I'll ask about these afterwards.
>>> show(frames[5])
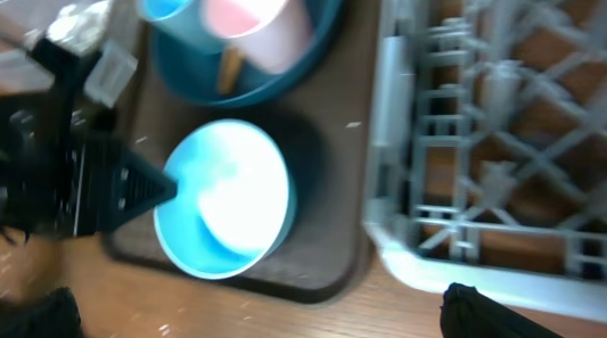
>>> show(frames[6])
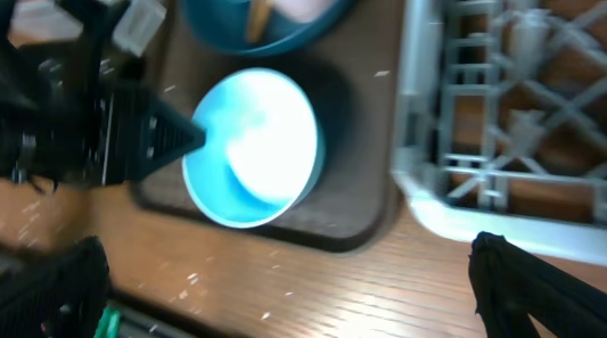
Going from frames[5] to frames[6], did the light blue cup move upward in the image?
yes
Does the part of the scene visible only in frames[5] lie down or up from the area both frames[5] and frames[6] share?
up
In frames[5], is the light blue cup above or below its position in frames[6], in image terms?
below
